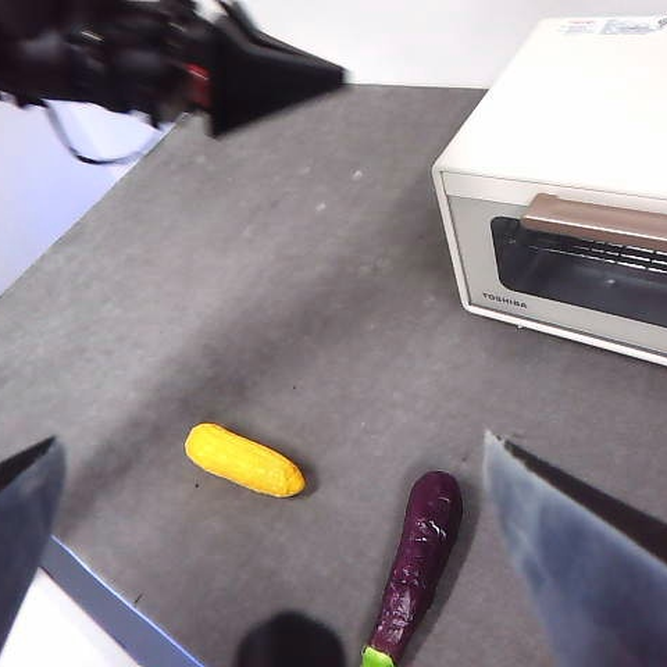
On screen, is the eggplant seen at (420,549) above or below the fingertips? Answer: below
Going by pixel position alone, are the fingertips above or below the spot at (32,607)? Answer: above
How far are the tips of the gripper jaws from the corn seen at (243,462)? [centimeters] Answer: 44.9 centimeters
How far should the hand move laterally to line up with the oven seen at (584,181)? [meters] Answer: right 0.201 meters
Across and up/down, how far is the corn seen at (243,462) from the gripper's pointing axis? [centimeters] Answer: left 3.4 centimeters, down 24.6 centimeters
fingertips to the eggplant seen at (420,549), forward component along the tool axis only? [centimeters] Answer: 26.2 centimeters
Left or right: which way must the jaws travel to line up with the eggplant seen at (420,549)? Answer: right
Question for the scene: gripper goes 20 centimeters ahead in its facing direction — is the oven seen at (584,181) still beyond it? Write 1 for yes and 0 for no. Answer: 1
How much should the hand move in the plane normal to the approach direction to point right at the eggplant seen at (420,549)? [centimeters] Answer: right 10.4 centimeters, down 24.8 centimeters
